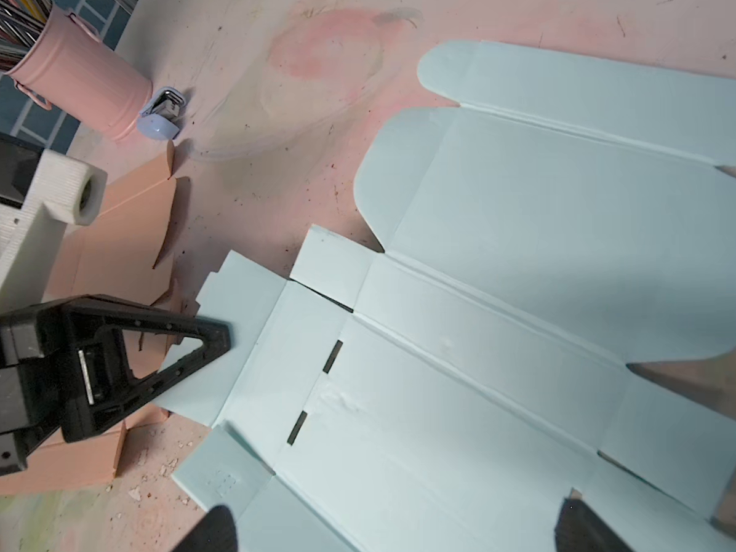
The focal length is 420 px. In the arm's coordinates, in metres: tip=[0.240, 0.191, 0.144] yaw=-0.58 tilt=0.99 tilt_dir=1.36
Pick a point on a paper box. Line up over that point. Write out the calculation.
Paper box: pixel (524, 295)
Going straight down, the gripper lands at: (515, 506)
Gap right in the picture ≈ 0.018 m
Gap up in the picture ≈ 0.092 m
Picture right, in the arm's axes = (cos(yaw), sin(yaw)) = (cos(-0.58), sin(-0.58)) = (0.836, -0.548)
Picture up, in the arm's axes = (-sin(yaw), cos(yaw)) = (0.548, 0.836)
Move = gap right * picture right + gap up * picture up = 0.018 * (0.836, -0.548) + 0.092 * (0.548, 0.836) = (0.065, 0.067) m
Goal = tip + move = (0.240, 0.191) + (0.065, 0.067) = (0.305, 0.258) m
Distance to move = sqrt(0.065^2 + 0.067^2) = 0.093 m
Lined up already (within 0.02 m)? 0.093 >= 0.02, so no
